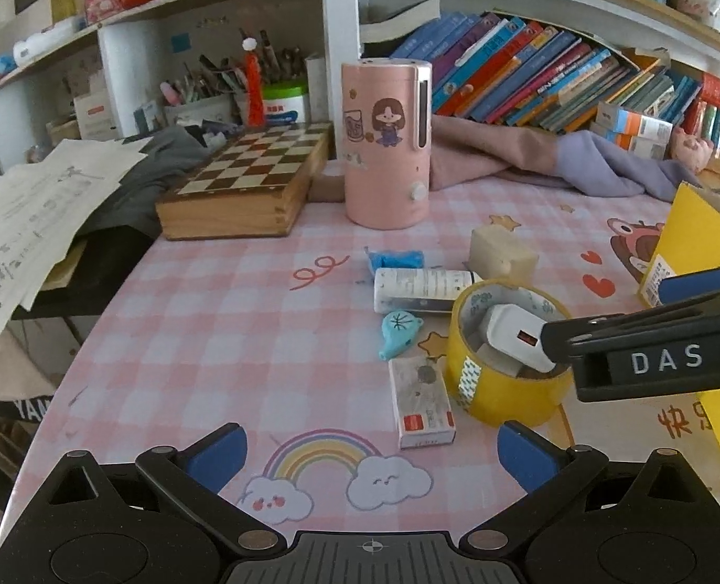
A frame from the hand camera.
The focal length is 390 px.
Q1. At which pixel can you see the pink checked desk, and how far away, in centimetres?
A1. <226, 326>, 29 centimetres

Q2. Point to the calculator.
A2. There isn't a calculator in this view.

